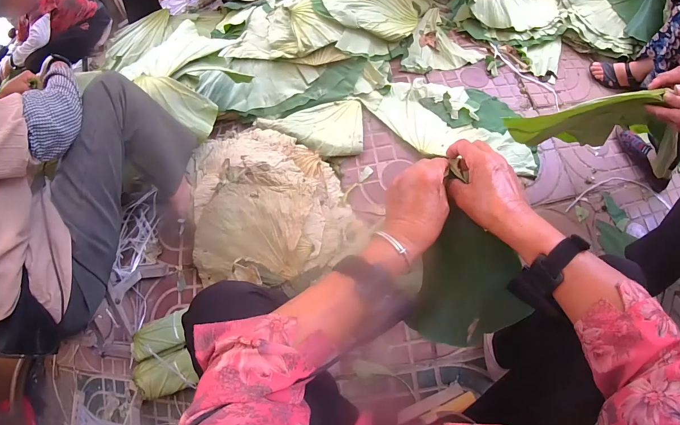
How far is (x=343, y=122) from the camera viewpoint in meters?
0.914

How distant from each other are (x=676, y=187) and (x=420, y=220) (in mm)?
923

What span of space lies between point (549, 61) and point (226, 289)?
1096 millimetres

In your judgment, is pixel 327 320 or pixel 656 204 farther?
pixel 656 204

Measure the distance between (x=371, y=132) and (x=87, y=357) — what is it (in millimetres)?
1065

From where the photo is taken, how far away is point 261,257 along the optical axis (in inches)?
29.75

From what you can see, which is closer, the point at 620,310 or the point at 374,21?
the point at 620,310

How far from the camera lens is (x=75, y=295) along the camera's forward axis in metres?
0.470

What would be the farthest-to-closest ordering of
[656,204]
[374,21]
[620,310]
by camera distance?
[374,21] > [656,204] > [620,310]

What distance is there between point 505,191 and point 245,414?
31.5 cm

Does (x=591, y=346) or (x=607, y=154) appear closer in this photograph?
(x=591, y=346)

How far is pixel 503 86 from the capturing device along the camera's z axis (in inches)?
35.40

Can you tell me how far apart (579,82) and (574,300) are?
0.930 m

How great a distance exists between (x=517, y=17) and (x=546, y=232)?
0.983m

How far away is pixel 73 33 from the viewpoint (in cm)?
105.6

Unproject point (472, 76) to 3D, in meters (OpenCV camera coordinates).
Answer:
(0.397, -0.407, 0.934)

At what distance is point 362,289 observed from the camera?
0.323 metres

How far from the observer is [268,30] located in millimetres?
973

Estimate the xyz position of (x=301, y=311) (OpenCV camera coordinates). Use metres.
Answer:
(-0.034, 0.088, 0.299)

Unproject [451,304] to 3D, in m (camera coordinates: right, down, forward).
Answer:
(0.128, 0.107, 0.379)

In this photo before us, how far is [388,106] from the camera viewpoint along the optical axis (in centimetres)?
93.1

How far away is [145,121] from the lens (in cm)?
60.5

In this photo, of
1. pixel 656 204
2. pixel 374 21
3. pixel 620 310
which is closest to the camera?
pixel 620 310
